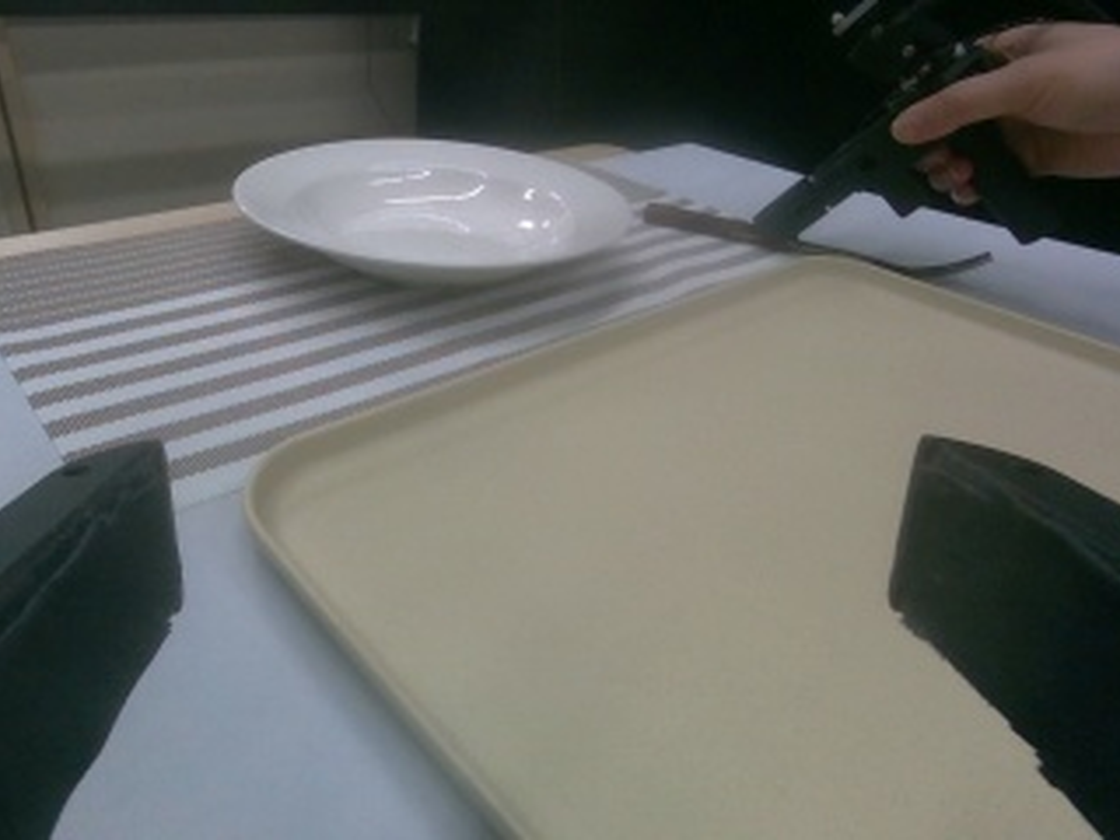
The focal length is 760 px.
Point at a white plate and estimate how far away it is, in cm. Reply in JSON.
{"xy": [432, 211], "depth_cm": 46.9}
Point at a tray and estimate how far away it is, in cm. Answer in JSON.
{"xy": [582, 540], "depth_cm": 23.4}
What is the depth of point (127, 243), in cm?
41.2
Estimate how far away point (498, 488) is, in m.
0.252
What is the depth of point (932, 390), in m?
0.329
